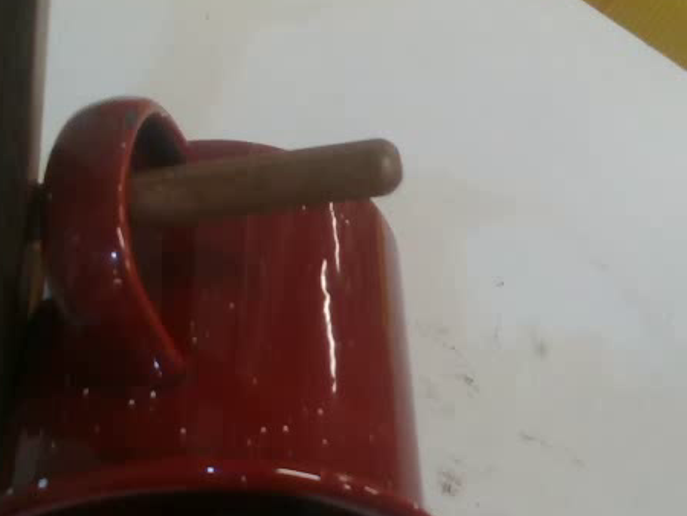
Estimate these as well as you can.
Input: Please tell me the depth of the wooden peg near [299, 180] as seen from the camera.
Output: 14.8cm.
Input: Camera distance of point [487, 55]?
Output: 44.5cm.
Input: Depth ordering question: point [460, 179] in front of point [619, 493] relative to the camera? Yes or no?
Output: No.
